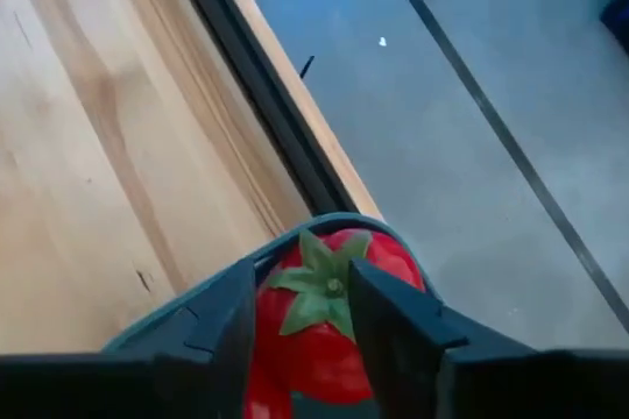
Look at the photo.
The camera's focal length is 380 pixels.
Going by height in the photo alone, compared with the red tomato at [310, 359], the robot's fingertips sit higher.
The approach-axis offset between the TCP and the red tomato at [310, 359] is 0.006 meters.
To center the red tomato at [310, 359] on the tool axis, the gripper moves 0.003 meters right and 0.037 meters down.
